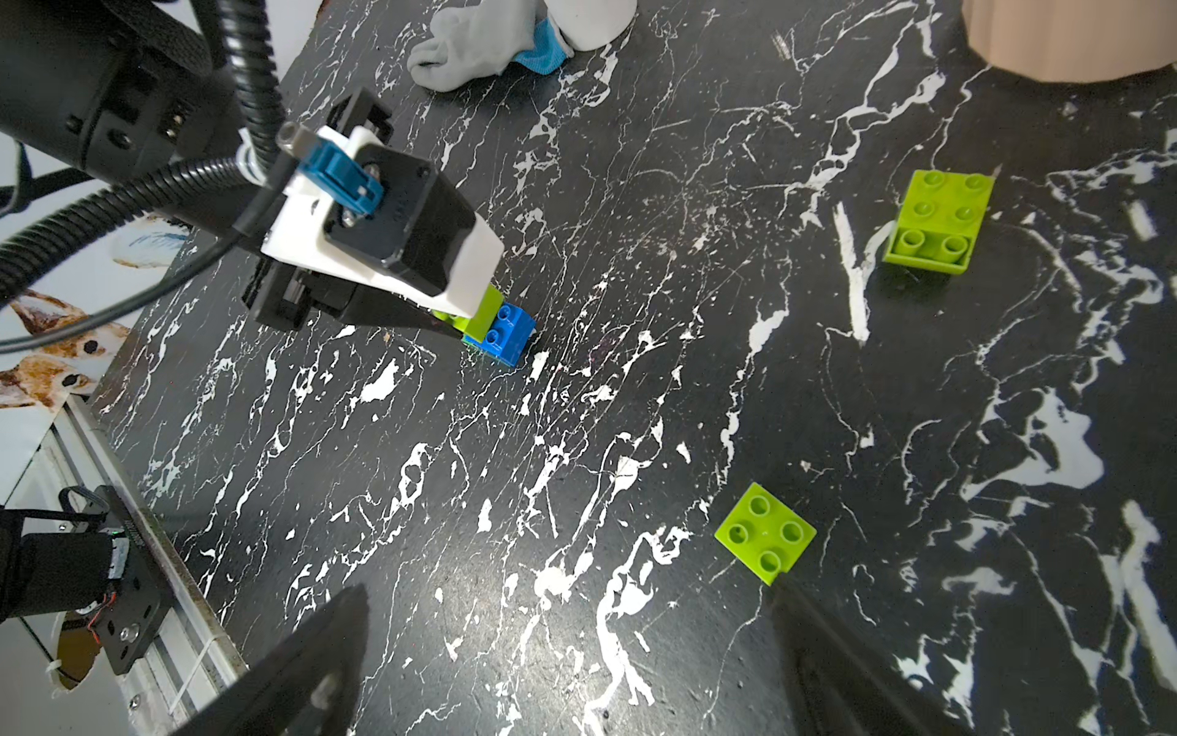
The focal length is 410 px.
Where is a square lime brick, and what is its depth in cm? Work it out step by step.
Position in the image: (766, 535)
Edge pixels: (743, 562), (787, 506)
Apparent span = sqrt((787 - 743)^2 + (562 - 506)^2) = 71 px
Physical span ≈ 3.2 cm
Distance from the camera = focal length * physical span / apparent span = 410 * 3.2 / 71 = 18.5 cm
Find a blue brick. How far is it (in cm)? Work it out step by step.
Position in the image: (504, 343)
Edge pixels: (488, 354), (516, 306)
Apparent span = sqrt((516 - 488)^2 + (354 - 306)^2) = 56 px
Physical span ≈ 3.4 cm
Distance from the camera = focal length * physical span / apparent span = 410 * 3.4 / 56 = 24.9 cm
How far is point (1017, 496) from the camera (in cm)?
17.6
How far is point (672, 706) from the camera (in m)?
0.202
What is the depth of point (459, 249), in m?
0.132
